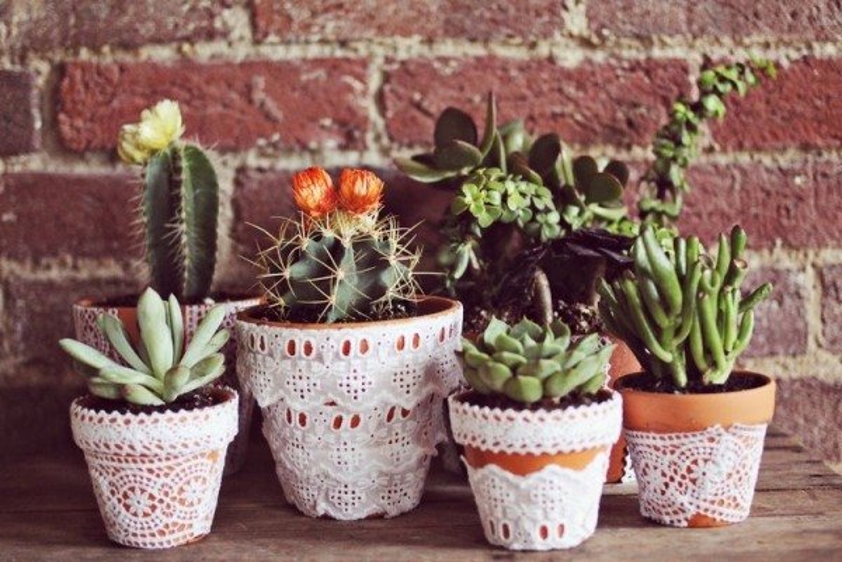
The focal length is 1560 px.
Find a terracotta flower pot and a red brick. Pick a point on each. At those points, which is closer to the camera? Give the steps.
Terracotta flower pot: at (352, 406), depth ~ 82.7 cm
Red brick: at (221, 101), depth ~ 101.8 cm
Compare the depths: 82.7 < 101.8
Closer: terracotta flower pot
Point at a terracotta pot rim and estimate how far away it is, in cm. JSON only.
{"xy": [434, 301], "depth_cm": 88.4}
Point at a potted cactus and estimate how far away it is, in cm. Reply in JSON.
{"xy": [174, 243], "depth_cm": 93.5}
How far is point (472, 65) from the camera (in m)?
1.021
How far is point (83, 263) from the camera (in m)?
1.027
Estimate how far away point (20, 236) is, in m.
1.020
